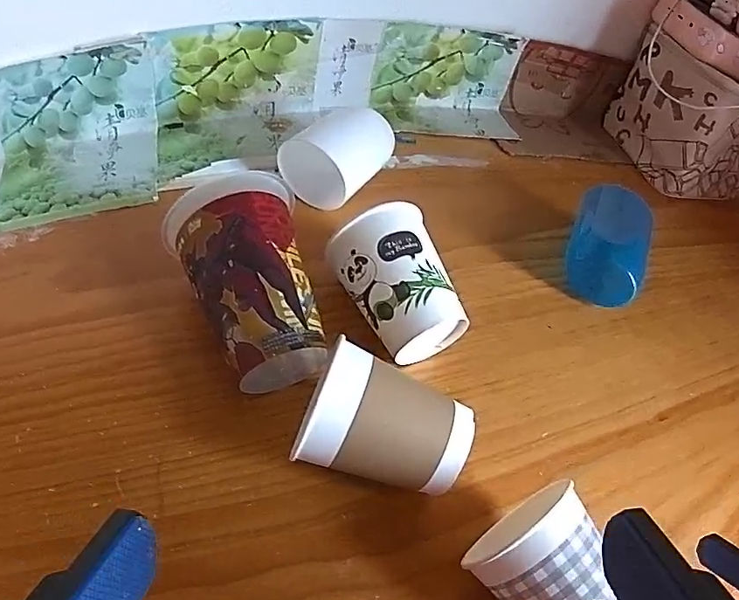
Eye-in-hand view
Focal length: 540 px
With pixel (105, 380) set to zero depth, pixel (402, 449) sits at -5 cm.
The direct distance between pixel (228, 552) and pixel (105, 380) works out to 13 cm.
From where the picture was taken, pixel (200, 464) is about 28 cm away.
